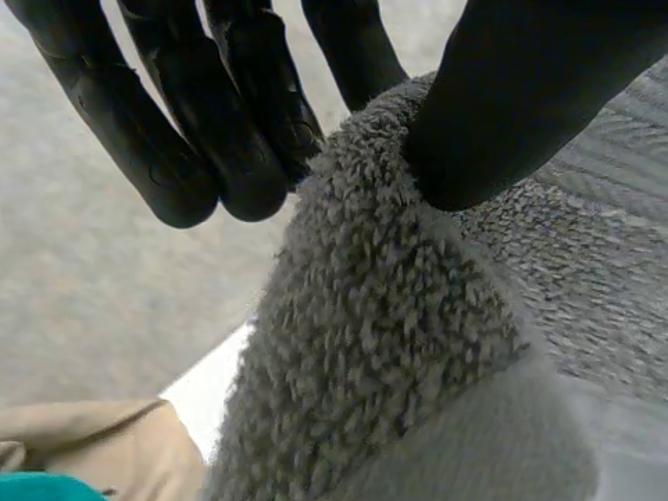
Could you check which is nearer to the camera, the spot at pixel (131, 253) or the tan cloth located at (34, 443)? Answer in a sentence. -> Looking at the spot at pixel (131, 253) and the tan cloth located at (34, 443), what sits nearer the lens is the tan cloth located at (34, 443).
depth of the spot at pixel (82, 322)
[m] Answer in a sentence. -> The estimated depth of the spot at pixel (82, 322) from the camera is 0.660 m.
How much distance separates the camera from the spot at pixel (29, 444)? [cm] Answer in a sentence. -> Looking through the camera, the spot at pixel (29, 444) is about 41.8 cm away.
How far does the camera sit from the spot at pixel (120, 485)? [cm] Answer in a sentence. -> Along the camera's viewing axis, the spot at pixel (120, 485) is 42.0 cm out.
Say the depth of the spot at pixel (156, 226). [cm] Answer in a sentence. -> Along the camera's viewing axis, the spot at pixel (156, 226) is 67.3 cm out.
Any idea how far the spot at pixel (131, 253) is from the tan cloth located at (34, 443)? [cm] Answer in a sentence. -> Measured point to point, the spot at pixel (131, 253) and the tan cloth located at (34, 443) are 28.8 cm apart.
